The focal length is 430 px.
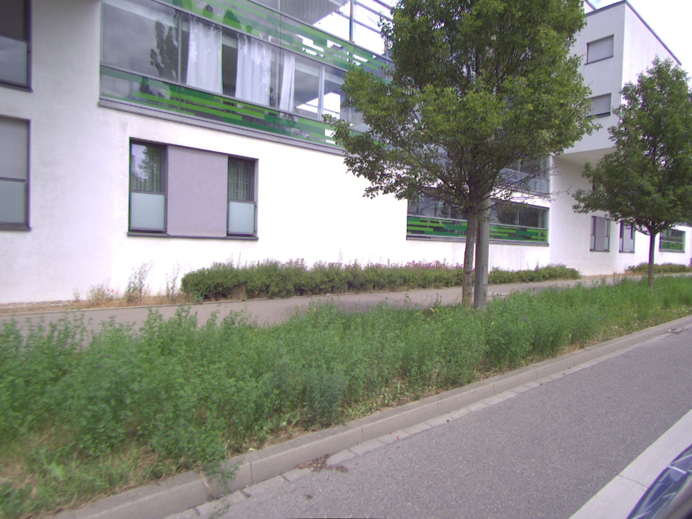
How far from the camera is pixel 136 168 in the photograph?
1080cm

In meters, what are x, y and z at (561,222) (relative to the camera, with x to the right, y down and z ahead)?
(12.70, -2.12, 25.62)

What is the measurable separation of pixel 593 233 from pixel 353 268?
22.3 m

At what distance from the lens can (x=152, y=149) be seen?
11.1 m

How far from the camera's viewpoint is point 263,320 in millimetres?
8293

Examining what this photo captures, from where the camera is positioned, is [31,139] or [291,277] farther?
[291,277]

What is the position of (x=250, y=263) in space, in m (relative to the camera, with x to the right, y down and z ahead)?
(-2.80, 0.12, 12.47)

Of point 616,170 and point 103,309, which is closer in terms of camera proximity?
point 103,309

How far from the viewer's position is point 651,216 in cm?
1464

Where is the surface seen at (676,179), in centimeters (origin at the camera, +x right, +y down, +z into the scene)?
(1067, -249, 1410)

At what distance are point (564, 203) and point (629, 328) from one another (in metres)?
19.3

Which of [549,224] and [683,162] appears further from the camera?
[549,224]

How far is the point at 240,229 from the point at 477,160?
7202 mm

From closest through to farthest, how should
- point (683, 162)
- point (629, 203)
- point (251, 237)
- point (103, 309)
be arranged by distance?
point (103, 309) → point (251, 237) → point (683, 162) → point (629, 203)

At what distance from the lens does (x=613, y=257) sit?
1232 inches

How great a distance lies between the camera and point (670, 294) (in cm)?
1190

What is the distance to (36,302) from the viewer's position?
363 inches

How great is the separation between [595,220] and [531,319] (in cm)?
2720

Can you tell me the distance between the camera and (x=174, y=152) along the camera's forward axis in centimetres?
1105

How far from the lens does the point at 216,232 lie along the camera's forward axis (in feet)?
39.0

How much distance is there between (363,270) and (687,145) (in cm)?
1049

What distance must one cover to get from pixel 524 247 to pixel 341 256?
1274cm

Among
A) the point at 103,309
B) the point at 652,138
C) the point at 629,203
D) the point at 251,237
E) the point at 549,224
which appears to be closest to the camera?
the point at 103,309
